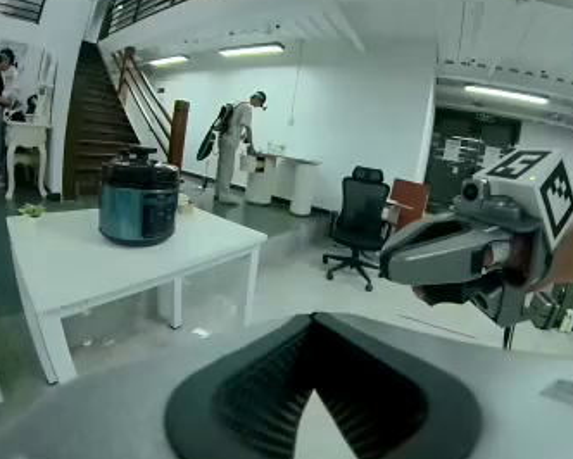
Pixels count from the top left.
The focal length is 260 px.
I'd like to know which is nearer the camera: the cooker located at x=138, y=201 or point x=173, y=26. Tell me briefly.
The cooker located at x=138, y=201.
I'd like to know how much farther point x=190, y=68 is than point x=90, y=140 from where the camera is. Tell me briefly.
1.61 m behind.
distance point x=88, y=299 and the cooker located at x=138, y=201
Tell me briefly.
Straight line: 0.30 m.
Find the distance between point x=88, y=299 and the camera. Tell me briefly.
Estimated at 0.50 m.
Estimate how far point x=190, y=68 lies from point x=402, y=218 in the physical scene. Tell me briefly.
Somewhere around 4.95 m.
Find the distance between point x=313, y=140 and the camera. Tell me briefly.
3.64 m or so.
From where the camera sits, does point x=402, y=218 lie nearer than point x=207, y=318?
nope
